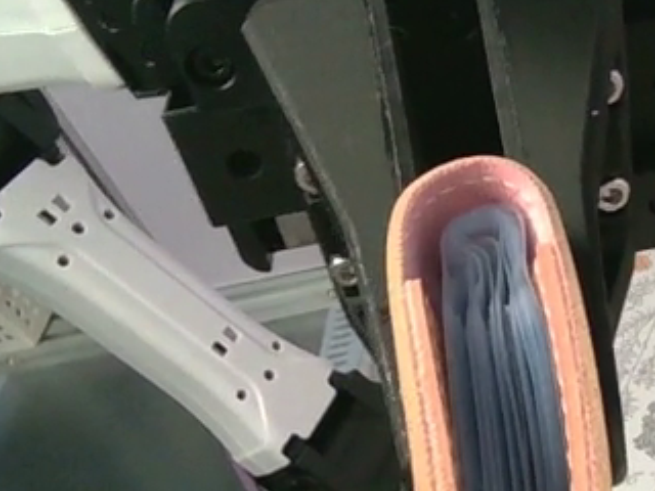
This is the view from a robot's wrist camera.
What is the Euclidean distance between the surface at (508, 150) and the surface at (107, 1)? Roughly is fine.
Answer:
189 mm
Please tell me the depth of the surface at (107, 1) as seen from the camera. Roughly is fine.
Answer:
273 mm
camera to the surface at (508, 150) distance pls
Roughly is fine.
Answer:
113 mm
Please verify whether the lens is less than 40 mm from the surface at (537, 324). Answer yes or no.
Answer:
No
